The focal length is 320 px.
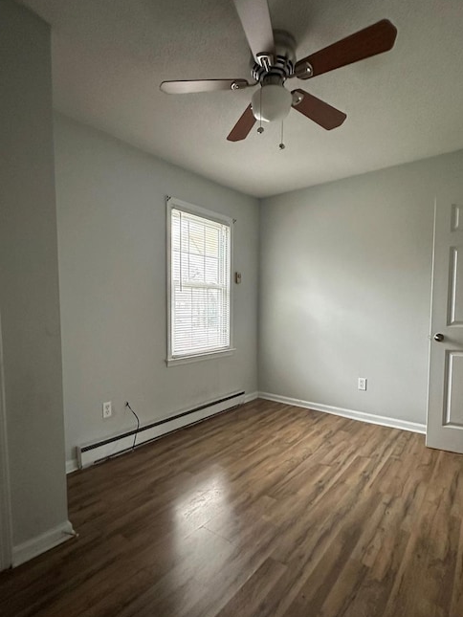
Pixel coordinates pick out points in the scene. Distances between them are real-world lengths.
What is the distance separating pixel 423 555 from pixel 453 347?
171 centimetres

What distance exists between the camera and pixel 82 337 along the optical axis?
247 centimetres

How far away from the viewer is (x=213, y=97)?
7.07 feet

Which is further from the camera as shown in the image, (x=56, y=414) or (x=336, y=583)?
(x=56, y=414)

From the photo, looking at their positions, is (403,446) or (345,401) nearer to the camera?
(403,446)

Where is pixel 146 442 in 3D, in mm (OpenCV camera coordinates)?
(-761, 1222, 2818)

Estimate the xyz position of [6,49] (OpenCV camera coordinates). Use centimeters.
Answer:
(-100, -113, 153)

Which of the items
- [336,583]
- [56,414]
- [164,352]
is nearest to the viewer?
[336,583]

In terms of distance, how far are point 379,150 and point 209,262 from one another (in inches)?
73.6

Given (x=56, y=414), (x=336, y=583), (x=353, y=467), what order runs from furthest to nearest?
(x=353, y=467)
(x=56, y=414)
(x=336, y=583)

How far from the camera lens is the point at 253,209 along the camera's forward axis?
4.19m

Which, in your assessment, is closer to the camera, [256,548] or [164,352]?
[256,548]

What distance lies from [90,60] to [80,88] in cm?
28

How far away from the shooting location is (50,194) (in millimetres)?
1647

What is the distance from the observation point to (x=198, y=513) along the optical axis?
184cm

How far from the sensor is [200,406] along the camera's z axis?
134 inches

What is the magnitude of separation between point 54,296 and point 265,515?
1705mm

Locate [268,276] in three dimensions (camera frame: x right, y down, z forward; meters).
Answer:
(0.47, -0.37, 4.20)

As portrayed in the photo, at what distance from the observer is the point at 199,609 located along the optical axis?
4.01 ft

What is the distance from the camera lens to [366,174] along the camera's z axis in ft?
11.3

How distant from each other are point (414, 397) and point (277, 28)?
3090mm

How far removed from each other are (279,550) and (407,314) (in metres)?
2.51

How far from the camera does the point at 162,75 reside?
199 centimetres
